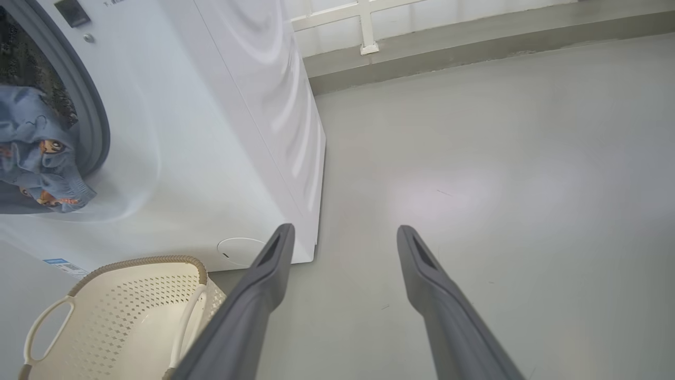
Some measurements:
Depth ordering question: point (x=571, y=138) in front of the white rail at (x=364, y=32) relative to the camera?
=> Yep.
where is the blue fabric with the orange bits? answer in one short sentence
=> it's in the round opening of the washing machine.
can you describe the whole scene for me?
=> a white front-loading washing machine stands on a smooth grey floor, with some blue fabric in its open drum and an empty-looking cream laundry basket in front of it. a white railing runs along a low ledge at the back. two dark grey gripper fingers reach in from the bottom of the view, and they aren't holding anything.
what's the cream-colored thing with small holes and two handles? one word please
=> basket
